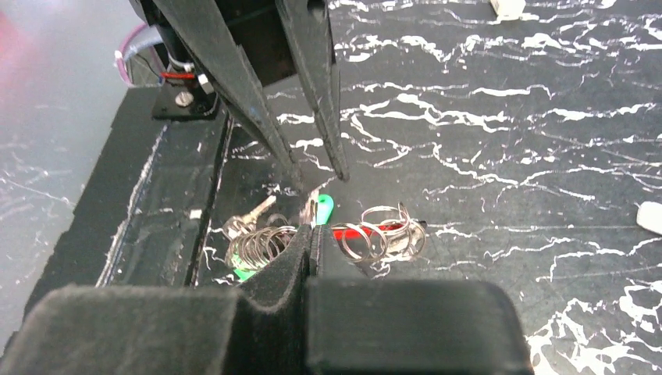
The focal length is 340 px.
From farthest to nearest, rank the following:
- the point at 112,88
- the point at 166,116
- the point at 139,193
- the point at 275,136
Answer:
1. the point at 112,88
2. the point at 166,116
3. the point at 139,193
4. the point at 275,136

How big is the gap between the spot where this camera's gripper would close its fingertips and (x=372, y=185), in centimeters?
16.0

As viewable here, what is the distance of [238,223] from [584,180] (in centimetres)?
30.1

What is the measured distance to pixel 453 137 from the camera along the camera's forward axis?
32.7cm

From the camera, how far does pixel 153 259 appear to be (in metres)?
0.274

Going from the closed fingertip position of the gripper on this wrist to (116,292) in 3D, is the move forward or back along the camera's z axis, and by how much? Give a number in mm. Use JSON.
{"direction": "back", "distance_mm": 116}

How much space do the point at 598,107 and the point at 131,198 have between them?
0.462 m

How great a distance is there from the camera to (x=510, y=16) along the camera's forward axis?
0.434 m

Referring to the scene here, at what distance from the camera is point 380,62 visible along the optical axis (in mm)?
396

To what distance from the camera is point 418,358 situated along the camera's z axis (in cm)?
2.9

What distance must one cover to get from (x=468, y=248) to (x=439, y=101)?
0.547ft

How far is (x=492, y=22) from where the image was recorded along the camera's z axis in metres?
0.430

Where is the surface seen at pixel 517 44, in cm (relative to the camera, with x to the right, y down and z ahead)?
(22.3, -17.5, 40.3)

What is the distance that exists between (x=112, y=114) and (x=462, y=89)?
38.4 centimetres

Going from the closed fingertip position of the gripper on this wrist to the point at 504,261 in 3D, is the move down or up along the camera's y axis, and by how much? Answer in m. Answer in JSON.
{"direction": "down", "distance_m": 0.036}

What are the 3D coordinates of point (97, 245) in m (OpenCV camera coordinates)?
(-0.195, 0.046, 0.279)

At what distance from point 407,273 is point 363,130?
0.150 m

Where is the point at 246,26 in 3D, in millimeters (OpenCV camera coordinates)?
(-41, -79, 161)

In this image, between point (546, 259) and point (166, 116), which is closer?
point (546, 259)

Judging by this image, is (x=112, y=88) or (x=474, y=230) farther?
(x=112, y=88)

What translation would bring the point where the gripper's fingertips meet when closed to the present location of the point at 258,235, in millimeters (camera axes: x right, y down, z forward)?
(-51, 18, 122)

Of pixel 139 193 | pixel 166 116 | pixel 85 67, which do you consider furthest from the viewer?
pixel 85 67

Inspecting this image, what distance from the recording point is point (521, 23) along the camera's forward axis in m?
0.426

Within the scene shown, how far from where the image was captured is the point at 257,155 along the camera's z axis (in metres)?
0.327

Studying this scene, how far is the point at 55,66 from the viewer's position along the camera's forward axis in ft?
1.400

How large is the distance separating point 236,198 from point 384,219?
0.131 metres

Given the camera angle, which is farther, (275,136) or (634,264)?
(634,264)
